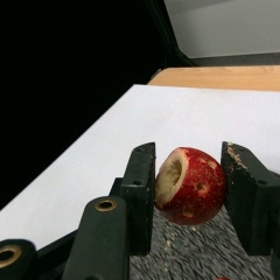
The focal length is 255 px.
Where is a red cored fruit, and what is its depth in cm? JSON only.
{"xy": [190, 186], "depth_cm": 8.5}
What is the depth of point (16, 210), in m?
0.447
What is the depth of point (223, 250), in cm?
22.7
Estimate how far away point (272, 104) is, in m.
0.341
